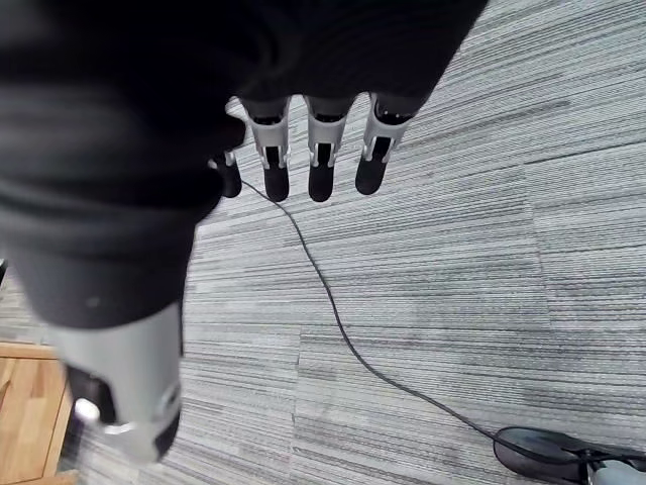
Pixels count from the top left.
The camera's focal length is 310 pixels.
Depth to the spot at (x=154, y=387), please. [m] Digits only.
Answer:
0.071
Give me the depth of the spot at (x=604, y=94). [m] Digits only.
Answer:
0.518
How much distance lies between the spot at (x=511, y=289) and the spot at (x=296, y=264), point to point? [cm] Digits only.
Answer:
43.8
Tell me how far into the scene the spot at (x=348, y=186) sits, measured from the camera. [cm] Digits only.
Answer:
73.3
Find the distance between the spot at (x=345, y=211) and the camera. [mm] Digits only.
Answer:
718
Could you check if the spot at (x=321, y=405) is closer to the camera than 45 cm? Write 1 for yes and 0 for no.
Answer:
0
